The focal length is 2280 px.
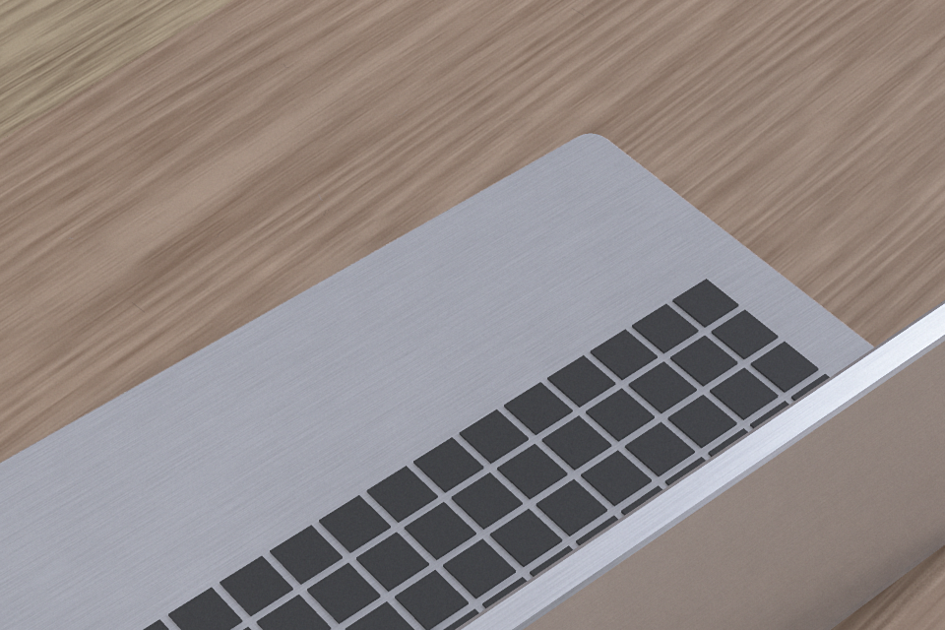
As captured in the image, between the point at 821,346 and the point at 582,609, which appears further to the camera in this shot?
the point at 821,346

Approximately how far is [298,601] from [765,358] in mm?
182

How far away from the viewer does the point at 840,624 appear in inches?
27.79

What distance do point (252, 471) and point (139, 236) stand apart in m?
0.13

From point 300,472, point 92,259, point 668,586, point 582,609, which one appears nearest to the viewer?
point 582,609

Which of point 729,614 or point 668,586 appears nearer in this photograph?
point 668,586

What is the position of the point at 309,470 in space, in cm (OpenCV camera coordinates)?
(-5.2, 5.0, 73.0)

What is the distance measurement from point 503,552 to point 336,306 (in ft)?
0.39

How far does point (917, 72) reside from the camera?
887 millimetres

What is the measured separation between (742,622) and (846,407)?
0.384 feet

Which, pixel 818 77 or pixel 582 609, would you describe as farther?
pixel 818 77

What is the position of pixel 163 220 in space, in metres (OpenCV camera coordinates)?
(-0.111, -0.034, 0.824)

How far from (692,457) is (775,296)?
8.0cm

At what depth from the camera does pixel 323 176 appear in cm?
84.2

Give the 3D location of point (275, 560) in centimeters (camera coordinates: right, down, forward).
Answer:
(-6.1, 7.6, 70.5)

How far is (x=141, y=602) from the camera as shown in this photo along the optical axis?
693 millimetres

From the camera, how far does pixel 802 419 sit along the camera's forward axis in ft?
1.65

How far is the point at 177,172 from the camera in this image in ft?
2.76

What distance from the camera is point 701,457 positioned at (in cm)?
73.4

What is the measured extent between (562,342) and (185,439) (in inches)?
5.15

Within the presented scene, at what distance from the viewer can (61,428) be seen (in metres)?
0.74

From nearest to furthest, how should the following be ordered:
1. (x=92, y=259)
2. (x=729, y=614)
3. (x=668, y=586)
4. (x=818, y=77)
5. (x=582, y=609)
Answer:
(x=582, y=609), (x=668, y=586), (x=729, y=614), (x=92, y=259), (x=818, y=77)

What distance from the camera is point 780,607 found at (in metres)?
0.63
